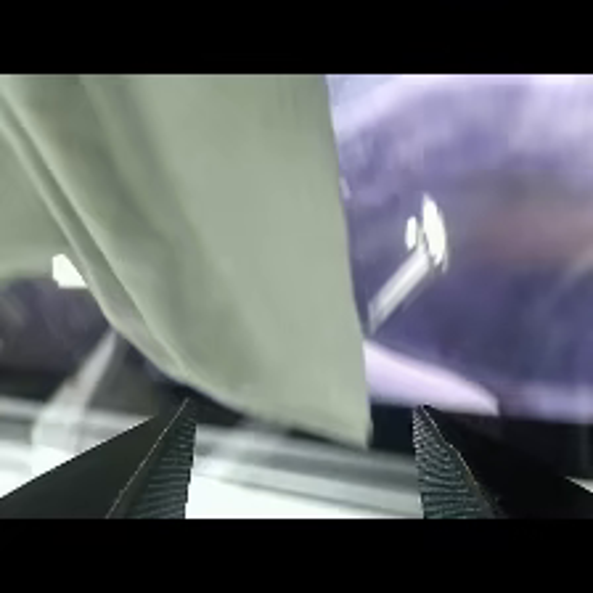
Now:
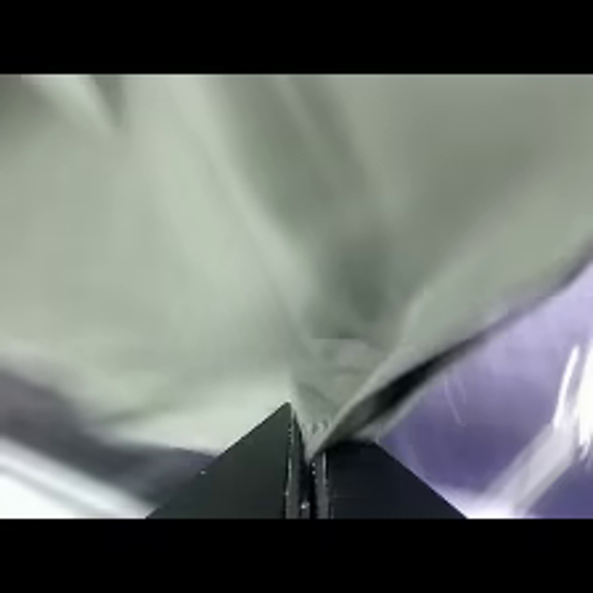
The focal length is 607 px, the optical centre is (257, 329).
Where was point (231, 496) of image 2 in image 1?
on the gripper
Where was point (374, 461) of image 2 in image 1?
on the gripper
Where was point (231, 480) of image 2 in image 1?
on the gripper
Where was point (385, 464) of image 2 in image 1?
on the gripper
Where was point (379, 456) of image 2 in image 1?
on the gripper
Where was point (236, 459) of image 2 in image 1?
on the gripper
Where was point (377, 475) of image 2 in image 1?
on the gripper
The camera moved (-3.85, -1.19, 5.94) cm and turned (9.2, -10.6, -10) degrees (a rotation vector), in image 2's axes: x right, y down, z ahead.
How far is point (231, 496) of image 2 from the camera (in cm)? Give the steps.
Same point in image 1: it moves with the camera, so can't triangulate
Estimated depth ≈ 10.7 cm
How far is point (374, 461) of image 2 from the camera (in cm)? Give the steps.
Same point in image 1: it moves with the camera, so can't triangulate
Estimated depth ≈ 12.3 cm
